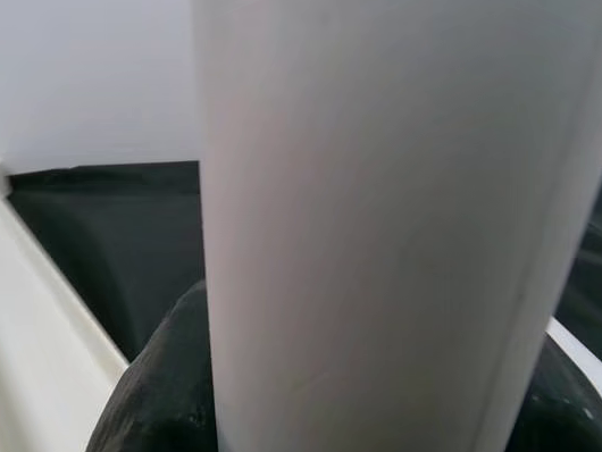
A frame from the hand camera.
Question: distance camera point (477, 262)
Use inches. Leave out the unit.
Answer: 1.9

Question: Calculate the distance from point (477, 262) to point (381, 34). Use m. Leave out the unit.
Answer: 0.025

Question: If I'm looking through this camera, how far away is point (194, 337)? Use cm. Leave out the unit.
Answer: 6.4

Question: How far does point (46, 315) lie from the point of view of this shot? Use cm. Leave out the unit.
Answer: 22.7

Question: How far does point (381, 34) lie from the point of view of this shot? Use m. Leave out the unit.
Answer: 0.040

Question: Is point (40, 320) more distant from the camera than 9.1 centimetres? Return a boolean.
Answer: true

